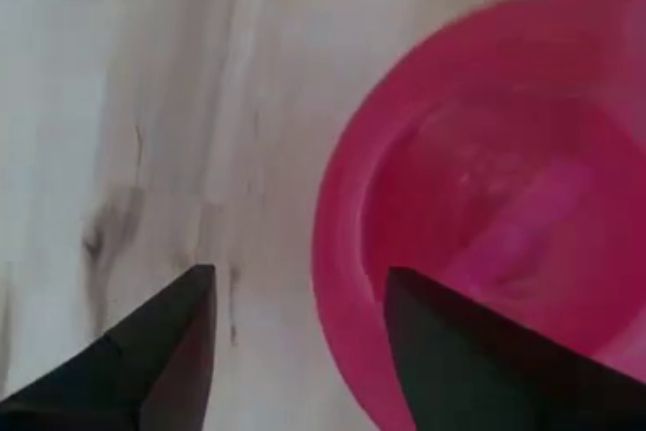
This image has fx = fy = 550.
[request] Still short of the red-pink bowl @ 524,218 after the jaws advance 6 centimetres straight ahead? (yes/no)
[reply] no
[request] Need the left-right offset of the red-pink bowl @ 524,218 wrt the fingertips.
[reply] Maybe 6.5 centimetres right.
